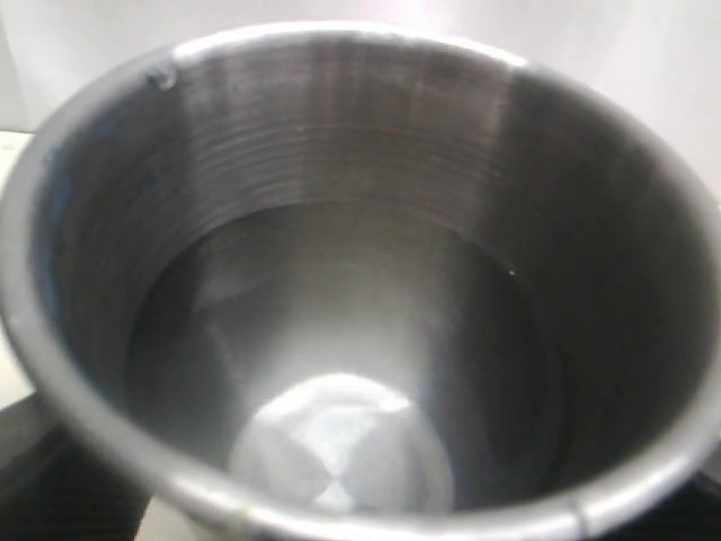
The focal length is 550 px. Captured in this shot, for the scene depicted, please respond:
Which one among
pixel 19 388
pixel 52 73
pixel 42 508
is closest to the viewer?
pixel 42 508

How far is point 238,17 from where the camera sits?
249 mm

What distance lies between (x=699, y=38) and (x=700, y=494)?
0.270 m

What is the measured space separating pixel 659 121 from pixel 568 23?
0.268 feet

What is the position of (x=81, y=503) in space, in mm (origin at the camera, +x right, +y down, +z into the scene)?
(-36, 33, 72)

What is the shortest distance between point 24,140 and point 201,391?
225 millimetres

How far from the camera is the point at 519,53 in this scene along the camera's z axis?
26.8cm

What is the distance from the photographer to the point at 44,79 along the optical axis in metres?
0.270

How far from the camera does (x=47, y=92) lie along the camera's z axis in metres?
0.275

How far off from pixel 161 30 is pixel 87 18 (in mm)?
32

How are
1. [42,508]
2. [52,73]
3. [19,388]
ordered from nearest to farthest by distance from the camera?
[42,508]
[19,388]
[52,73]

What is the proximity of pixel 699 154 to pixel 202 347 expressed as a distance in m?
0.300

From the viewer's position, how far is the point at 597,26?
0.259 meters

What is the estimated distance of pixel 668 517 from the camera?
6.3 cm

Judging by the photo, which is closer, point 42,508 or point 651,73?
point 42,508

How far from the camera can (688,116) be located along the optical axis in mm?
294

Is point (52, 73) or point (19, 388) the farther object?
point (52, 73)

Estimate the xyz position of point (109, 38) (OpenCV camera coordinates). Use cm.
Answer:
(-11.3, -9.4, 25.6)

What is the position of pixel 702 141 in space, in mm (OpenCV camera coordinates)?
(187, -57, 305)

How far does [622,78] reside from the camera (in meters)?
0.278

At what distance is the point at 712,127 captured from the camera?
0.983 ft

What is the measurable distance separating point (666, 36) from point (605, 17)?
3.3 cm
